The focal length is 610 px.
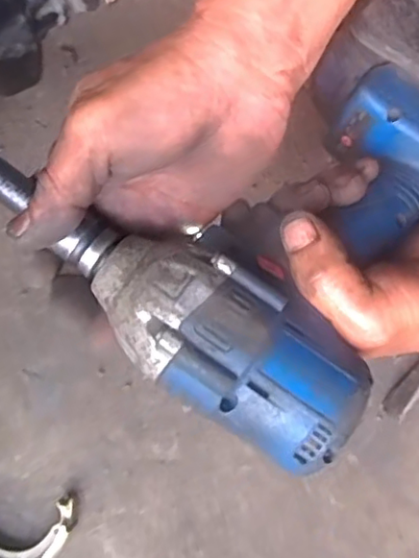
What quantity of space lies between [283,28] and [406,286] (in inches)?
4.67

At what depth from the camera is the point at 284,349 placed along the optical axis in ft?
0.805

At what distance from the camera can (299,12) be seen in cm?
23.5

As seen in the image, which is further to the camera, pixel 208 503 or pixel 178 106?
pixel 208 503

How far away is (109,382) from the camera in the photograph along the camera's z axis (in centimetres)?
44.1

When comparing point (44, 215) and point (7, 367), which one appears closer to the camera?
point (44, 215)

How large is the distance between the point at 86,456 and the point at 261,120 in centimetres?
28.9

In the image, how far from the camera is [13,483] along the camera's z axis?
0.440 m

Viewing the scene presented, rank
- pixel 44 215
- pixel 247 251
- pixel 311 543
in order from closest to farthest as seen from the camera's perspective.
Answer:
pixel 44 215, pixel 247 251, pixel 311 543

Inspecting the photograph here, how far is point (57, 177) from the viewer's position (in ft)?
0.787

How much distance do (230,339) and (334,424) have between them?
51 millimetres

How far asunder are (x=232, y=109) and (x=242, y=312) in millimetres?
80

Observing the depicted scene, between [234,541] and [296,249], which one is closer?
[296,249]

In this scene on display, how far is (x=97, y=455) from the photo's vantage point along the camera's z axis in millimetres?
438

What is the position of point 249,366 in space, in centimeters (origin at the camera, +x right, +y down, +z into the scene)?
(1.6, 3.3, 24.1)

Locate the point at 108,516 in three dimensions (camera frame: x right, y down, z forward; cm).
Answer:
(-6.7, 15.7, 43.4)

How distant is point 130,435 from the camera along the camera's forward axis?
1.435ft

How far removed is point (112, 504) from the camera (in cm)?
43.4

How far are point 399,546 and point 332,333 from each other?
0.789 ft

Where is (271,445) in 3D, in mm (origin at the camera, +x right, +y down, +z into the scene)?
(25, 64, 249)

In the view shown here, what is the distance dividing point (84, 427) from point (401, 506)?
0.727 feet

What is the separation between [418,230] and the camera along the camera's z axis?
0.986 ft

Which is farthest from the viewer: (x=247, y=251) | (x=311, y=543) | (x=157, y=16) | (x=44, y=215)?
(x=157, y=16)
